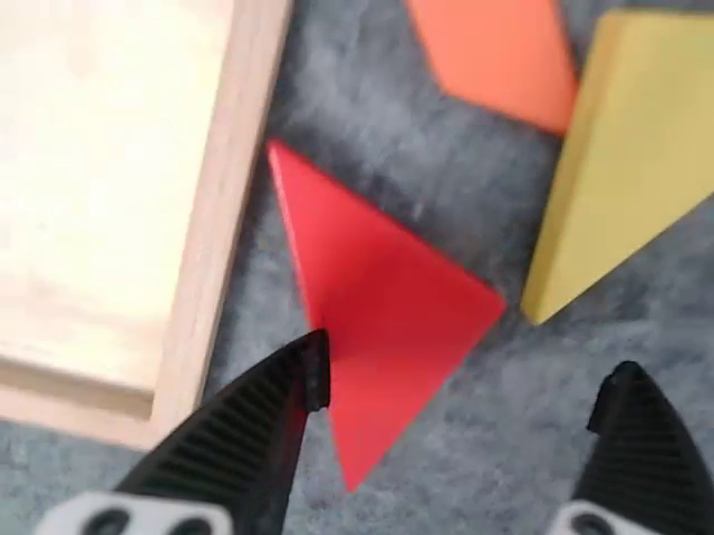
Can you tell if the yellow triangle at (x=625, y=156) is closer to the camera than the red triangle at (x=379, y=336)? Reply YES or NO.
YES

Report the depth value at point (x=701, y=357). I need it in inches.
5.5

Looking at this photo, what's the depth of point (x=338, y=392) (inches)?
5.4

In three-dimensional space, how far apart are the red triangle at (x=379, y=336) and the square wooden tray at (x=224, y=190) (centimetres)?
5.3

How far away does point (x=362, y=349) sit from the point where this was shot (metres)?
0.132

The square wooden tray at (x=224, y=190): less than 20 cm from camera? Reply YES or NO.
YES

